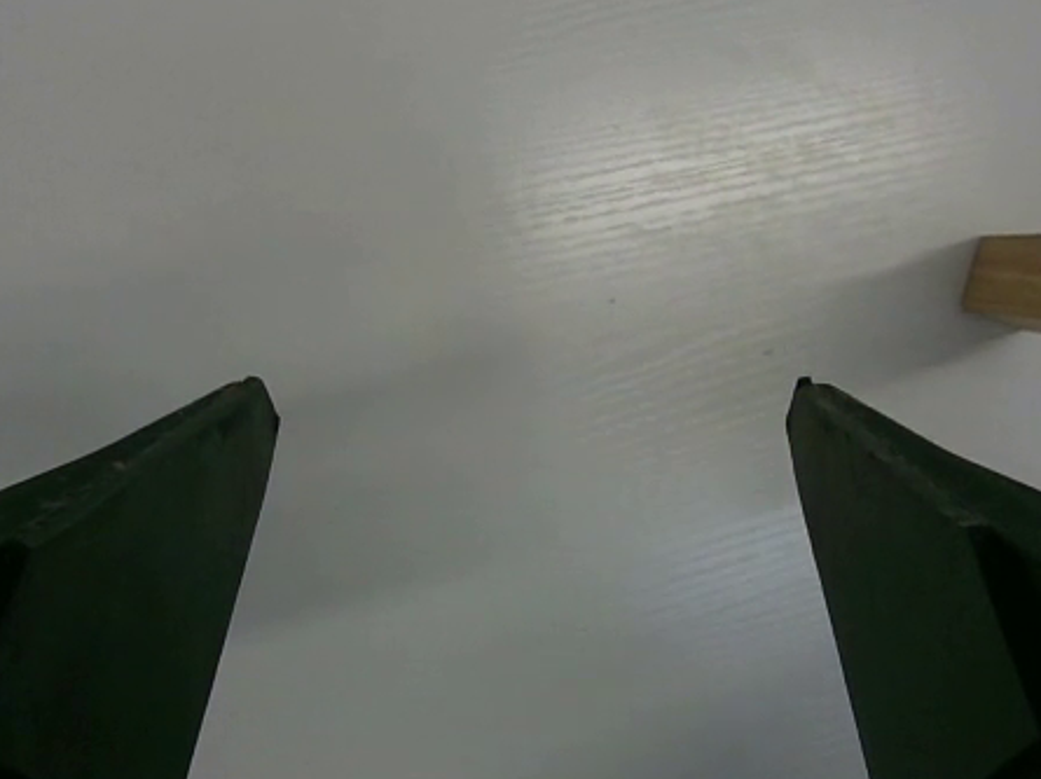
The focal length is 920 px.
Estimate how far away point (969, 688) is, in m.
0.083
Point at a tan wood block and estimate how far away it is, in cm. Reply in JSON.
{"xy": [1023, 279], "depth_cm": 31.3}
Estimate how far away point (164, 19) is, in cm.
29.6
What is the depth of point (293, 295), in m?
0.306
